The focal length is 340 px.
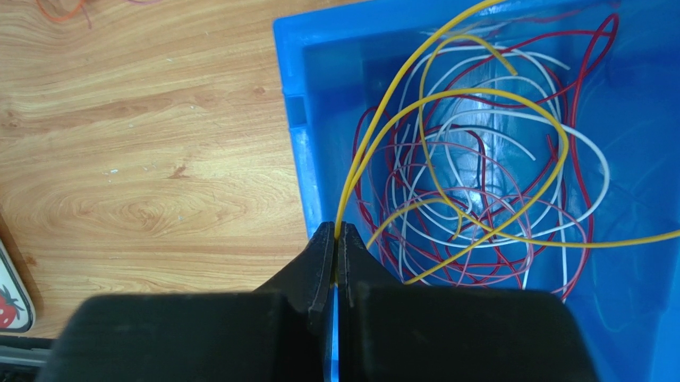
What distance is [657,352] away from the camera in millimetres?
136

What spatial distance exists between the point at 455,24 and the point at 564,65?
12.7 cm

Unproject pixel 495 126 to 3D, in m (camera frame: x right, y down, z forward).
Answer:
(0.105, -0.042, 0.224)

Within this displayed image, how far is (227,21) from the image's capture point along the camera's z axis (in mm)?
252

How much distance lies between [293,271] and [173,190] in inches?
10.45

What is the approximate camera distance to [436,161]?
24.0cm

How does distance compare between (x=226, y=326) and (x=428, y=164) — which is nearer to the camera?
(x=226, y=326)

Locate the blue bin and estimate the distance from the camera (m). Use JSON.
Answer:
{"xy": [297, 135], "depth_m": 0.146}

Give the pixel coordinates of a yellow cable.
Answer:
(448, 94)

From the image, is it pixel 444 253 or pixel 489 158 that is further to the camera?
pixel 444 253

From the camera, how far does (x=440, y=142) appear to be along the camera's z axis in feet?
0.765

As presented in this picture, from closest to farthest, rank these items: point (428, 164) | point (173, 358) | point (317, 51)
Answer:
point (173, 358)
point (317, 51)
point (428, 164)

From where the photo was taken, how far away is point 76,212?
0.359m

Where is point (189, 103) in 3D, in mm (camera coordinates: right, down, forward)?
(-120, -71, 281)

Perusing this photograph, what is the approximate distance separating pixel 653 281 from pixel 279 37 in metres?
0.180

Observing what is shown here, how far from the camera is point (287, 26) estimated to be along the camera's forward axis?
133 millimetres

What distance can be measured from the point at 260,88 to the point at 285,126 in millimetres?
34

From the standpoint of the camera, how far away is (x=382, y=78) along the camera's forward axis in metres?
0.227

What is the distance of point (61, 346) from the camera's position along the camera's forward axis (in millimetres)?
32
